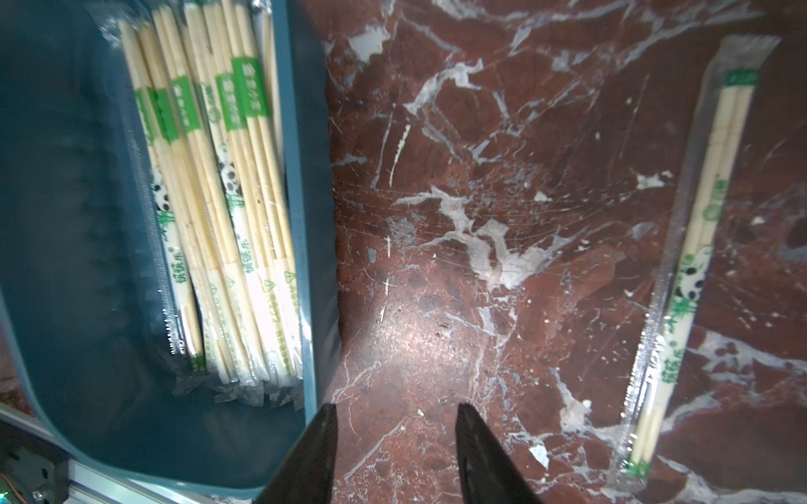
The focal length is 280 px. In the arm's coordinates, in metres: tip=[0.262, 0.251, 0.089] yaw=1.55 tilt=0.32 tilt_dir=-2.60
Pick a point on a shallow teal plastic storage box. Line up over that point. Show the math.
Shallow teal plastic storage box: at (80, 301)
Where the gripper would land: (420, 315)
Offset right in the picture ≈ -0.198 m
Offset up in the picture ≈ 0.008 m
Picture right, in the arm's axes = (cos(yaw), sin(yaw)) = (cos(1.55), sin(1.55)) = (0.021, 1.000)
Picture up, in the arm's axes = (-sin(yaw), cos(yaw)) = (-1.000, 0.021)
Move = offset right · picture right + offset up · picture up = -0.198 · (0.021, 1.000) + 0.008 · (-1.000, 0.021) = (-0.012, -0.198) m
Target = tip + move = (0.262, 0.251) + (-0.012, -0.198) = (0.250, 0.053) m
Distance to move = √((-0.012)² + (-0.198)²) = 0.198 m
Lined up to begin with (within 0.02 m)? 0.198 ≥ 0.02, so no
